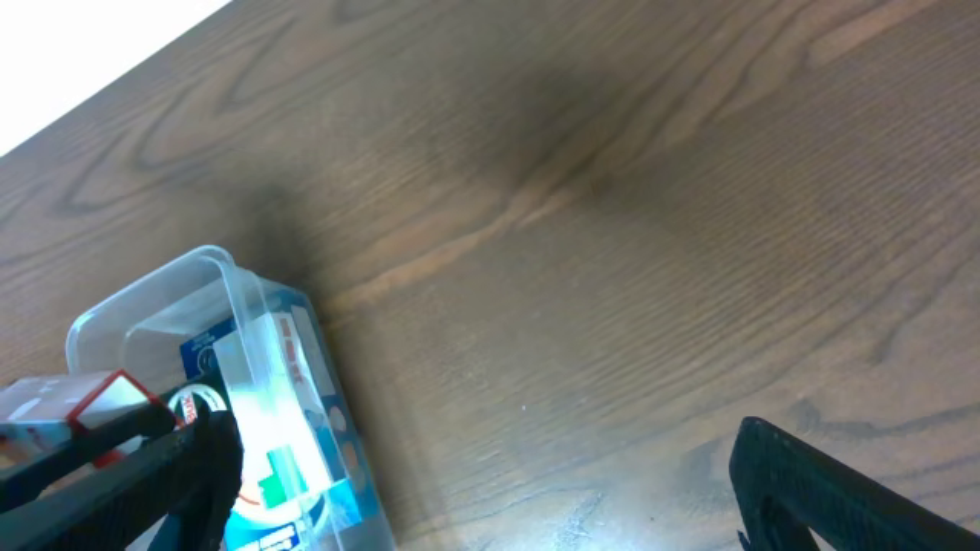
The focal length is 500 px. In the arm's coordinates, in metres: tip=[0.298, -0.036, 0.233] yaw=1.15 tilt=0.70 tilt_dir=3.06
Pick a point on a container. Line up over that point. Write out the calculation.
Container: pixel (202, 320)
Where the gripper would land: (587, 406)
Error right in the image ≈ -0.266 m
Error up in the image ≈ 0.057 m
Image right, in the arm's axes = (cos(yaw), sin(yaw)) = (cos(1.15), sin(1.15)) = (0.408, 0.913)
Image up, in the arm's axes = (-sin(yaw), cos(yaw)) = (-0.913, 0.408)
Move = error right · image right + error up · image up = -0.266 · (0.408, 0.913) + 0.057 · (-0.913, 0.408) = (-0.161, -0.220) m
New position = tip + move = (0.298, -0.036) + (-0.161, -0.220) = (0.137, -0.256) m
Length of the move = √((-0.161)² + (-0.220)²) = 0.273 m
Already lined up (within 0.02 m)? 0.273 ≥ 0.02, so no
